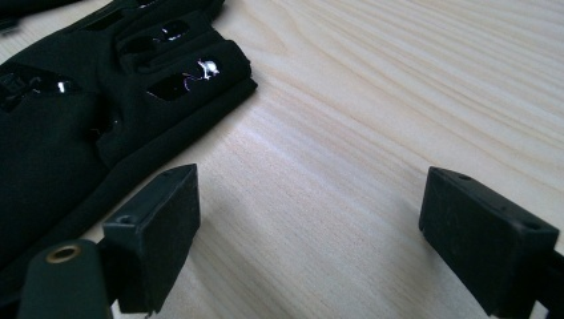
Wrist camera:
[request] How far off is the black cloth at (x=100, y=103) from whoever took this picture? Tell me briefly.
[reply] Close to 11.0 centimetres.
